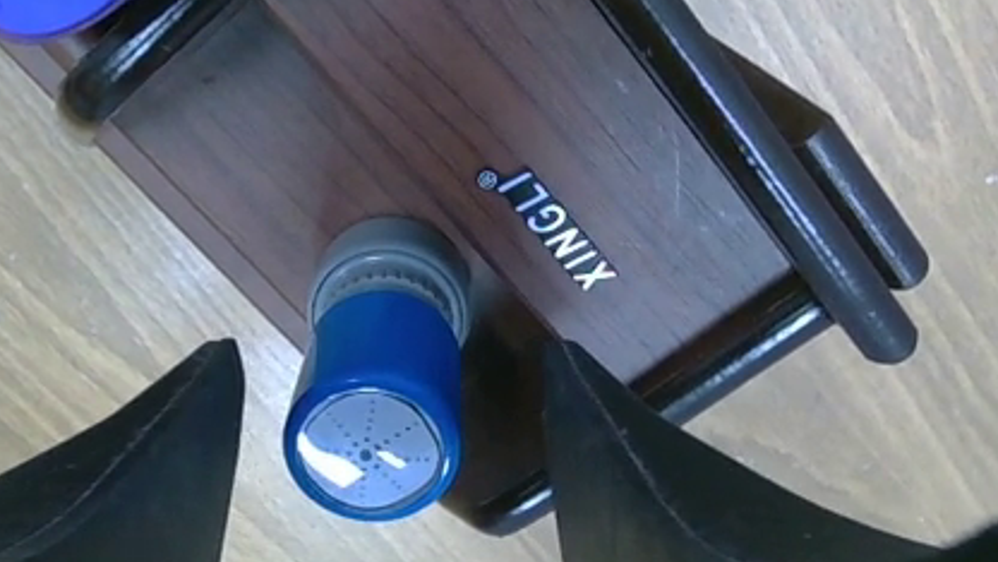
* **fingertip plane to the dark brown wooden organizer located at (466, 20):** 3.7 cm
* **sideways move to the dark brown wooden organizer:** right 1.2 cm
* **TCP lateral offset to the blue-capped marker located at (370, 435):** left 0.2 cm
